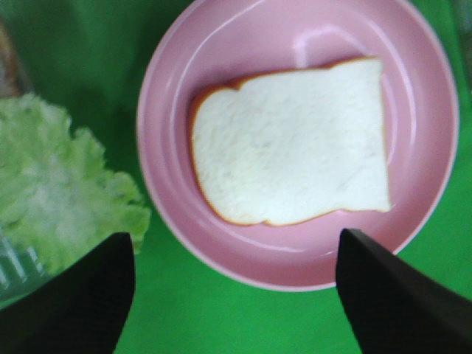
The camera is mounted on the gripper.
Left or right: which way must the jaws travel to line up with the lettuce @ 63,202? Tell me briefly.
Left.
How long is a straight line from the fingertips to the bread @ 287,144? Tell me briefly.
About 5 inches from the bread @ 287,144.
